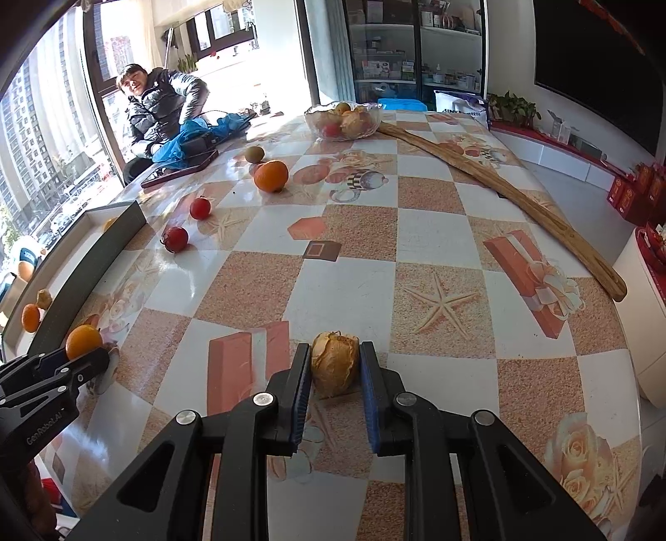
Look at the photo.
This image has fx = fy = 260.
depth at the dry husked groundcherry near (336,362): 10.5cm
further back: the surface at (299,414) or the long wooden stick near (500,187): the long wooden stick near (500,187)
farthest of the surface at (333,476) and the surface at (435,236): the surface at (435,236)
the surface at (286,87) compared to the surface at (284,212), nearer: the surface at (284,212)
